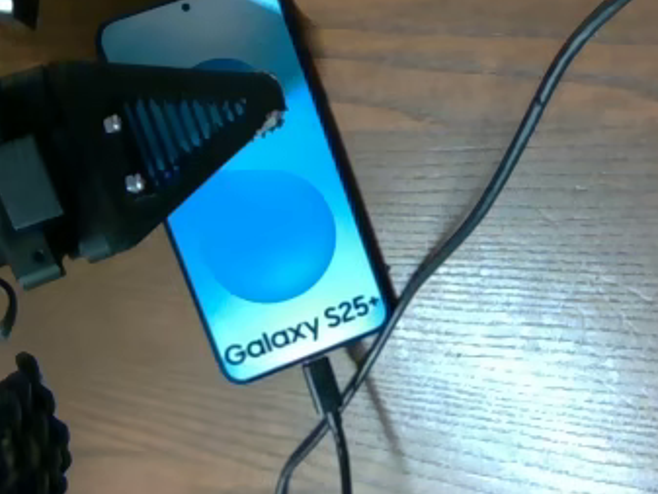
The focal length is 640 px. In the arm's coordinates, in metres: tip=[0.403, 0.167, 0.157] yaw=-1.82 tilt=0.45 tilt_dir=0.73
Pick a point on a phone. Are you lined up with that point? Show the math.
Phone: pixel (270, 229)
Spot straight below the gripper: (509, 192)
Error right in the picture ≈ -0.095 m
Error up in the picture ≈ -0.020 m
Picture right, in the arm's axes = (cos(yaw), sin(yaw)) = (cos(-1.82), sin(-1.82)) = (-0.247, -0.969)
Picture up, in the arm's axes = (-sin(yaw), cos(yaw)) = (0.969, -0.247)
Move = error right × picture right + error up × picture up = -0.095 × (-0.247, -0.969) + (-0.020) × (0.969, -0.247) = (0.004, 0.097) m
New position = tip + move = (0.403, 0.167) + (0.004, 0.097) = (0.407, 0.264) m
Distance to move = √(0.004² + 0.097²) = 0.097 m
Lined up (within 0.02 m)? 0.097 ≥ 0.02, so no
